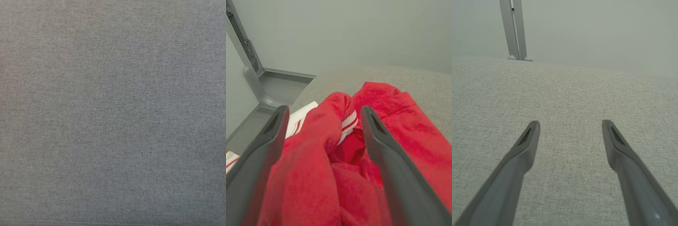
Which is closer: the surface at (x=229, y=4), the surface at (x=306, y=97)? Tell me briefly. The surface at (x=306, y=97), it seems.
Tell me how far into the scene the surface at (x=232, y=71) sits, measured from the camera. Tell me briefly. About 513 mm from the camera.
Compared with the surface at (x=301, y=47), is the surface at (x=431, y=46) farther from the camera? No.
How far off is the surface at (x=400, y=5) from whoever took this picture? Tell me briefly. Depth: 479 mm.
How far do you reckon the surface at (x=380, y=59) is from the surface at (x=232, y=71)? Tell me briefly. Approximately 501 mm.
Compute the depth of the surface at (x=380, y=59) in camera coordinates. Tell me briefly. That's 623 mm.
